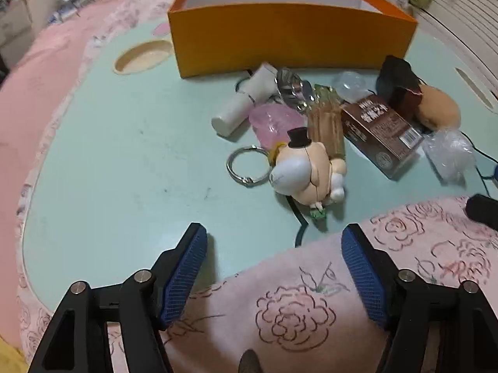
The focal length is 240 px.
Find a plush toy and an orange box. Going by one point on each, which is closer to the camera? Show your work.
Plush toy: at (303, 173), depth ≈ 11.0 cm
Orange box: at (229, 23), depth ≈ 16.4 cm
Compare the depths: 11.0 < 16.4
Closer to the camera: plush toy
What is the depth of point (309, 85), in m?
0.167
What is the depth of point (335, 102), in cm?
16.3
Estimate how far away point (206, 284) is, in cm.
10.7
